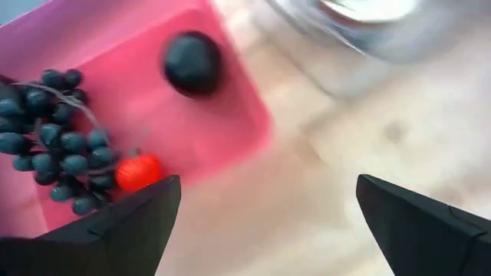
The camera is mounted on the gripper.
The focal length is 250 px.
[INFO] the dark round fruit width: 2 inches.
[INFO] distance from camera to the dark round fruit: 8 inches.
